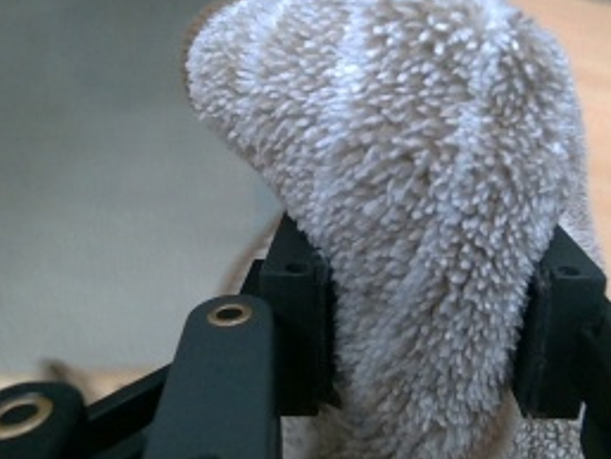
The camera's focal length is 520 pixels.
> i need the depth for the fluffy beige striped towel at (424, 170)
7.6 cm.
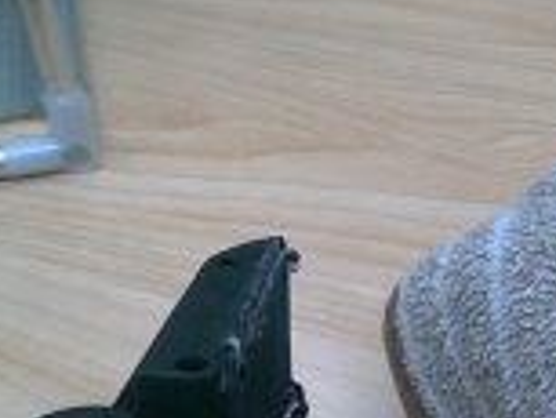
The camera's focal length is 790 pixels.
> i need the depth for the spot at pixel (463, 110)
28.2 cm.
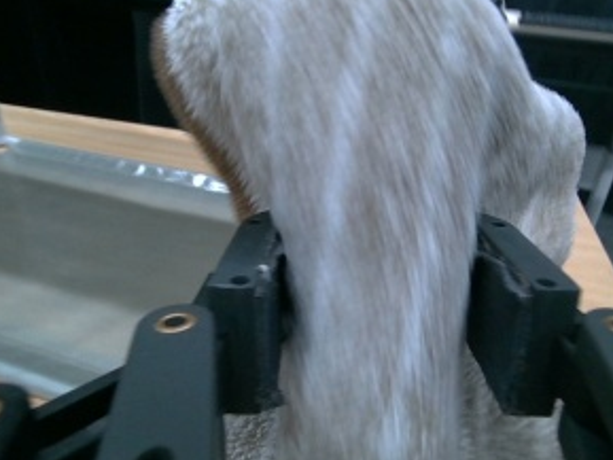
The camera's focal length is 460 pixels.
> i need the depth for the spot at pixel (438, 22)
8.1 cm.
